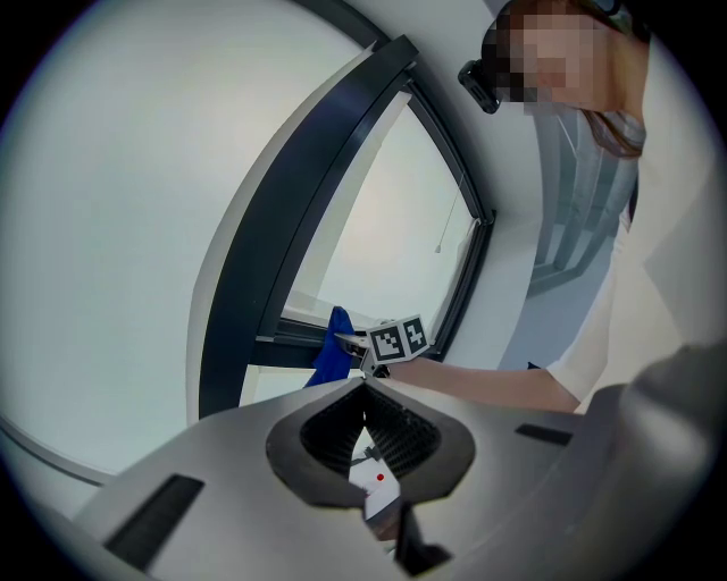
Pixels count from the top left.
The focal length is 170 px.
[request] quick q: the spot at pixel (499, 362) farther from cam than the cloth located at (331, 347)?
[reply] yes
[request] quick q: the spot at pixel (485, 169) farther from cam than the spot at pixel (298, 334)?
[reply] yes
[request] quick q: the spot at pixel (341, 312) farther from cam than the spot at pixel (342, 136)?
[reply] yes
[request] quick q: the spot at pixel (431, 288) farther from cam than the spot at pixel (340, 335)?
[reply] yes
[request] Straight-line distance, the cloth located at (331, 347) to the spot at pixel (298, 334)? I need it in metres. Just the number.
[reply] 0.083
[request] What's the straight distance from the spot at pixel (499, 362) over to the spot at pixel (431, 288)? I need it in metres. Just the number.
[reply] 0.476
